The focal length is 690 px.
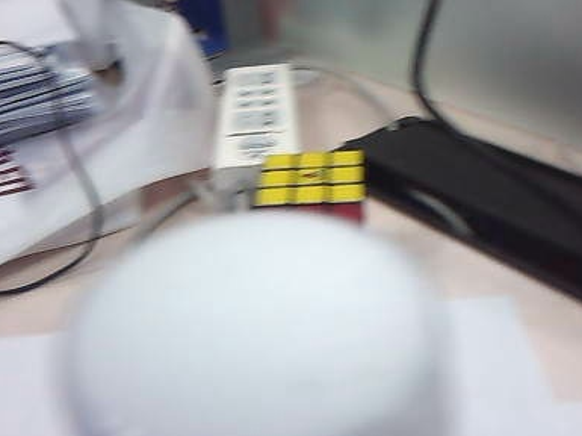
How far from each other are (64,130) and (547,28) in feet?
1.17

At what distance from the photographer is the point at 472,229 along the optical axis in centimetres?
41.8

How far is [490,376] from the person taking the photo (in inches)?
12.67

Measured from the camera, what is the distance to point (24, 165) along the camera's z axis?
1.580 feet

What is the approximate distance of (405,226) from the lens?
435 millimetres

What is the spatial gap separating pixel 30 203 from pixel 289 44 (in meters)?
0.36

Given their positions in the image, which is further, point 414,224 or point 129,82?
point 129,82

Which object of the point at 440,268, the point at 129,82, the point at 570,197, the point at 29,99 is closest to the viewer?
the point at 440,268

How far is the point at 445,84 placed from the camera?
57.6 centimetres

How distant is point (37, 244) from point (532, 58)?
0.36m

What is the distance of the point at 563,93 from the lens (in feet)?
1.62

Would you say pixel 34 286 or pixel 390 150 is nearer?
pixel 34 286

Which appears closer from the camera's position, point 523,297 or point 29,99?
point 523,297

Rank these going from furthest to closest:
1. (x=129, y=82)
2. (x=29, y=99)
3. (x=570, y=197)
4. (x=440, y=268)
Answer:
1. (x=129, y=82)
2. (x=29, y=99)
3. (x=570, y=197)
4. (x=440, y=268)

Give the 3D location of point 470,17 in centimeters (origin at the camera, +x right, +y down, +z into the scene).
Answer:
(13.9, -15.4, 52.4)

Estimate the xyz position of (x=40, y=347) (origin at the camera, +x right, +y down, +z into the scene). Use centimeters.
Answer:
(-13.3, 6.8, 37.2)

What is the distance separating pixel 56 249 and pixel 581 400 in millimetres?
314

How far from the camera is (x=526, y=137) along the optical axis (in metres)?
0.52

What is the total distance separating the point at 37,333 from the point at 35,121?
0.610 feet

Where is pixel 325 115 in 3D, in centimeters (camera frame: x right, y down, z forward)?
(3.0, -8.7, 58.2)

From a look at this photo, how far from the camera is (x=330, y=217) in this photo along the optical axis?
1.182 feet

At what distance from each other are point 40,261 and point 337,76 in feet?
1.09

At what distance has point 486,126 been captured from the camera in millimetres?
543
